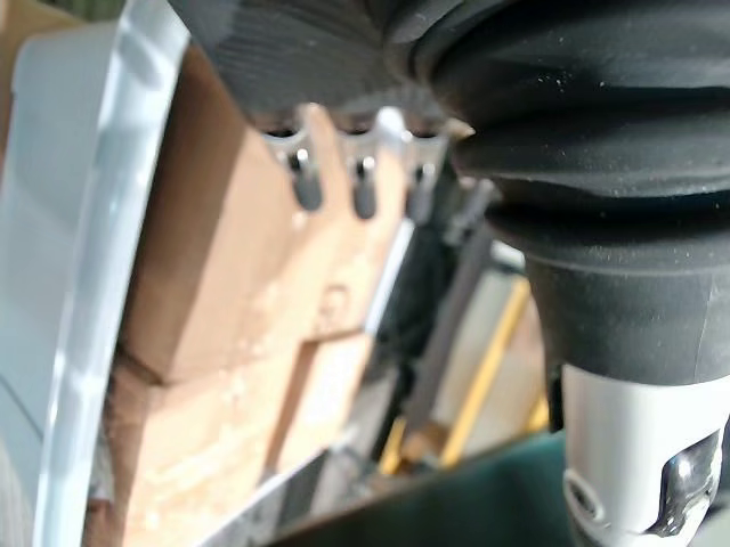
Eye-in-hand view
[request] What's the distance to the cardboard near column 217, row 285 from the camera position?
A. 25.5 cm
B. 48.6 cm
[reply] A
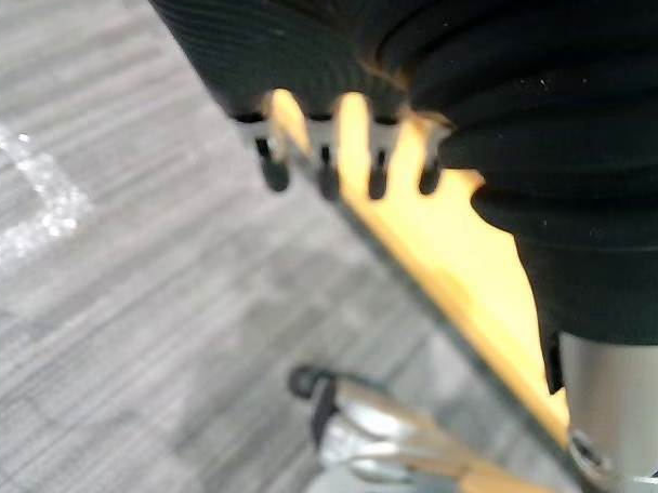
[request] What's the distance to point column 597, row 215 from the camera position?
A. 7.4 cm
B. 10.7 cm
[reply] A
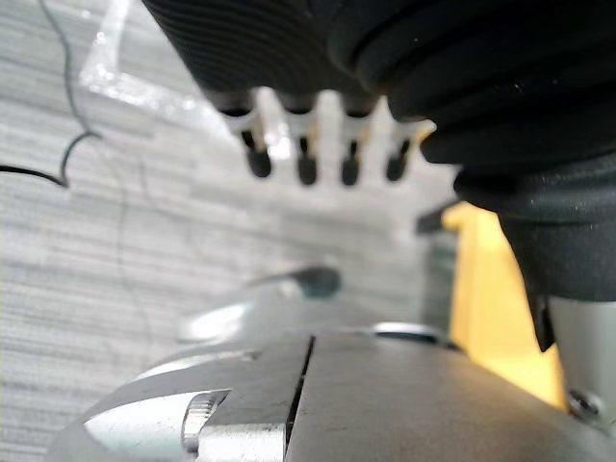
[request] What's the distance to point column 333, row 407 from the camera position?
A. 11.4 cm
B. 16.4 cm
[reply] A
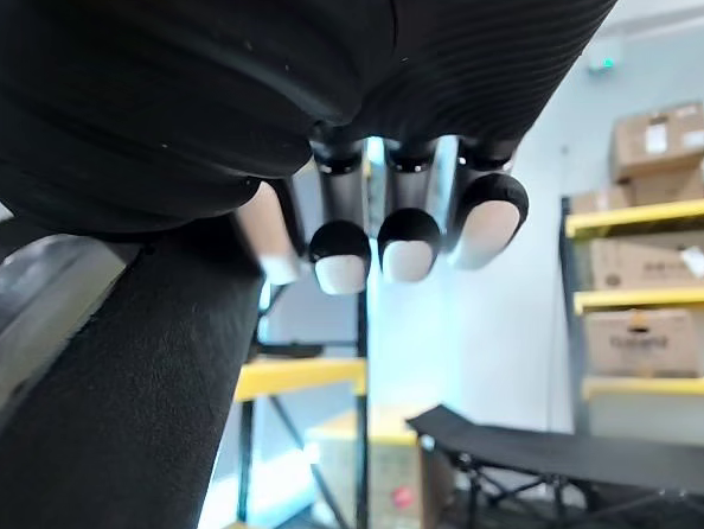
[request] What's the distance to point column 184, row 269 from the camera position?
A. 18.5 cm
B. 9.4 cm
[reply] B
